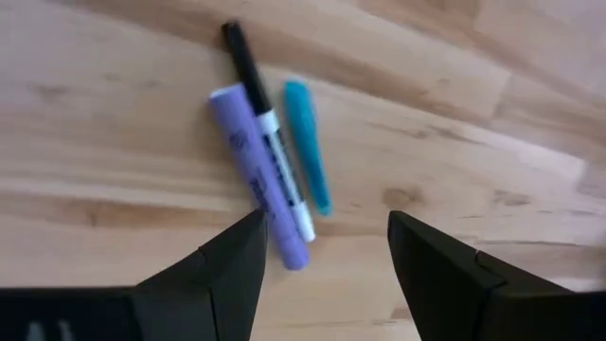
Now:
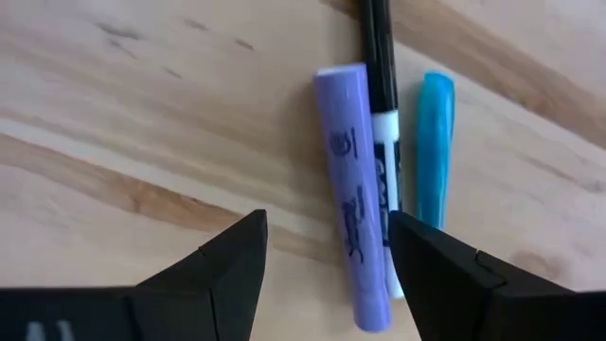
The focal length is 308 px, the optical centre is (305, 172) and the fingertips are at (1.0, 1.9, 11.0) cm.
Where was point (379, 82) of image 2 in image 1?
[256, 94]
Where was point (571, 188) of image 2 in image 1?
[405, 137]
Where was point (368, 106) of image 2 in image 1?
[251, 111]
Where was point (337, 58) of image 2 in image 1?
[222, 81]
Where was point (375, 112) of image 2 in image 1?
[257, 114]
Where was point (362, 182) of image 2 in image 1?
[259, 164]
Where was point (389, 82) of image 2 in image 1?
[263, 93]
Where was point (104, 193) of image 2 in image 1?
[61, 216]
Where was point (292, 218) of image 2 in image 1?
[218, 200]
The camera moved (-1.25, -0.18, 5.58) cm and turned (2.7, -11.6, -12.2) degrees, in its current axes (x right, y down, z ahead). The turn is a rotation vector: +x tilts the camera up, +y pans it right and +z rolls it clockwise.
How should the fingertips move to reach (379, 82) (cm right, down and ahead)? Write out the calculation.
Match in image 1: (256, 94)
Lens distortion: small
With the camera's turn undone = (256, 94) rotated by (-2.7, 11.6, 12.2) degrees = (334, 108)
Disparity in x = 334 - 379 = -45 px
Pixels from centre = 334 - 305 = 29 px
Depth = (focal length * move right - pixels from centre * move ahead) / disparity = (308 * (-1.25) - 29 * 5.58) / (-45) = (-385 - 161.82) / (-45) = -546.82 / (-45) = 12.2 cm
Right of the camera = (x - centre x) * depth / focal length = (379 - 305) * 12.2 / 308 = 2.9 cm
Down from the camera = (y - centre y) * depth / focal length = (82 - 172) * 12.2 / 308 = -3.6 cm
From the fingertips = (right, down, depth) - fingertips = (2.9, -3.6, 12.2) - (1.0, 1.9, 11.0) = (1.9, -5.5, 1.2) cm
Would the fingertips close on that exact spot? no
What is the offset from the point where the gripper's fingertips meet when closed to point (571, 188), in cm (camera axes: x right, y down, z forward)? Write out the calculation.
Match in image 1: (405, 137)
Lens distortion: small
With the camera's turn undone = (405, 137) rotated by (-2.7, 11.6, 12.2) degrees = (483, 180)
Disparity in x = 483 - 571 = -88 px
Pixels from centre = 483 - 305 = 178 px
Depth = (focal length * move right - pixels from centre * move ahead) / disparity = (308 * (-1.25) - 178 * 5.58) / (-88) = (-385 - 993.24) / (-88) = -1378.24 / (-88) = 15.7 cm
Right of the camera ~ 13.8 cm
Down from the camera ~ 0.8 cm
From the fingertips = (right, down, depth) - fingertips = (13.8, 0.8, 15.7) - (1.0, 1.9, 11.0) = (12.8, -1.1, 4.7) cm
Would the fingertips close on that exact spot? no
